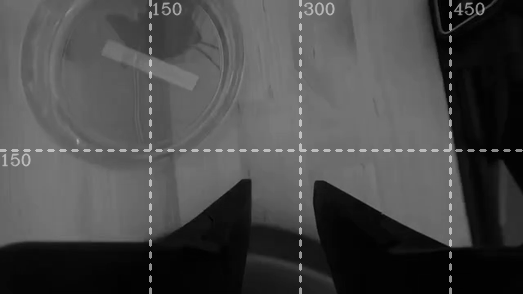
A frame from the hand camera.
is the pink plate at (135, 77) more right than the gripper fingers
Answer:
no
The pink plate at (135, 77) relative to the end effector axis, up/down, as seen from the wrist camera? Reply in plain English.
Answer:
39 mm up relative to the gripper axis.
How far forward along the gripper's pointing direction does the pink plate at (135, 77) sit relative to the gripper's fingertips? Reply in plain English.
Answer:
It's 102 mm.
